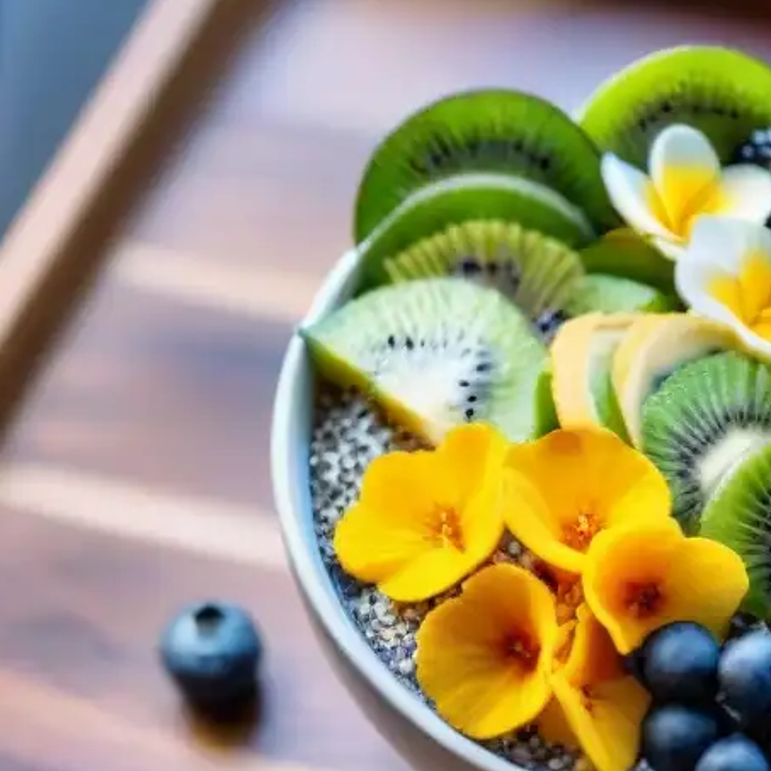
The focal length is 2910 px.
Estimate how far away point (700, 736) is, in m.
0.443
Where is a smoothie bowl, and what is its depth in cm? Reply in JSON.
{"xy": [761, 480], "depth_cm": 46.2}
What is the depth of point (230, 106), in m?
0.603
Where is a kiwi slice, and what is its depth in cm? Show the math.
Pixel: (482, 150)
Endpoints: (366, 164), (594, 147)
Size in the image = sqrt((594 - 366)^2 + (164 - 147)^2) = 229 px
True size ≈ 4.0 cm
Distance = focal length * true size / size in the image = 2910 * 4.0 / 229 = 50.8 cm
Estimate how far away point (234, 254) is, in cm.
57.7
